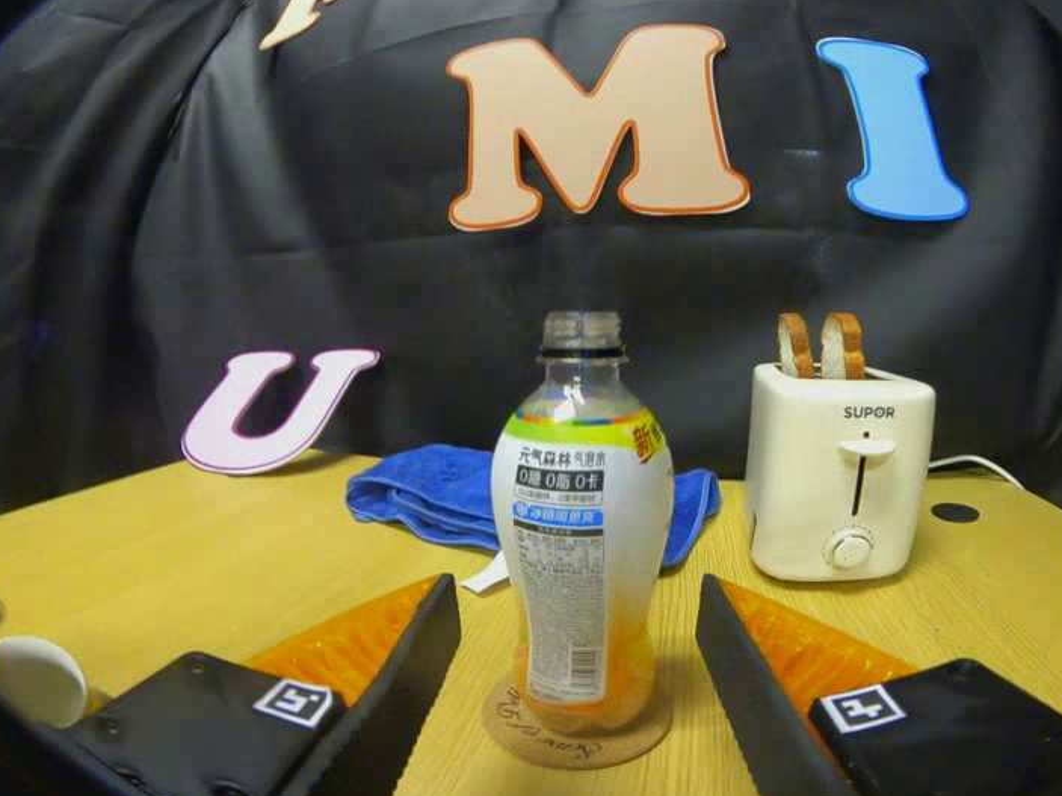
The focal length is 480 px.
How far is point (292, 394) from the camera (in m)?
0.706
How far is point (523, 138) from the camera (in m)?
0.554
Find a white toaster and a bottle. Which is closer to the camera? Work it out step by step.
White toaster: pixel (842, 431), depth ≈ 28.3 cm
Bottle: pixel (580, 464), depth ≈ 13.7 cm
Compare the depths: 13.7 < 28.3
Closer: bottle
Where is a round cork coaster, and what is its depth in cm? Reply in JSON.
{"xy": [520, 733], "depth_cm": 17.6}
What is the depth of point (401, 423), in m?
0.669
